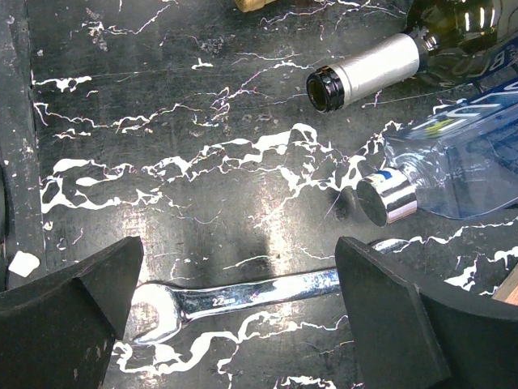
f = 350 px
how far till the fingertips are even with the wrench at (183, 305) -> About 24 mm along the axis.
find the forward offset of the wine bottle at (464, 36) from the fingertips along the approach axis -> Roughly 137 mm.
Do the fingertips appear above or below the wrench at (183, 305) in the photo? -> The fingertips appear above the wrench at (183, 305) in the photo.
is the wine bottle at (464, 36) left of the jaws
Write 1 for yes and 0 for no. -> 0
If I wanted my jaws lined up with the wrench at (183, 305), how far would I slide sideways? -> 41 mm left, more or less.
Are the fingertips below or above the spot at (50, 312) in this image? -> In the image, the fingertips are above the spot at (50, 312).
